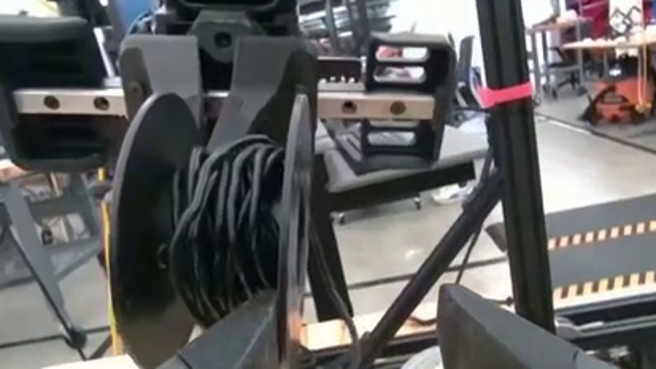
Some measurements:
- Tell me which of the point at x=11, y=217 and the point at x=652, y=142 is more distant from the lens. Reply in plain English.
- My answer is the point at x=652, y=142.
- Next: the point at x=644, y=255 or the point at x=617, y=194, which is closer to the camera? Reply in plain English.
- The nearer one is the point at x=644, y=255.
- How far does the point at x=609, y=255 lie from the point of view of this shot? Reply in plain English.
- It's 2.32m away.
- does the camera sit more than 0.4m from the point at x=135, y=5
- Yep
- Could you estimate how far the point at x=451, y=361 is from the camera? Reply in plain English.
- Estimated at 0.10m.
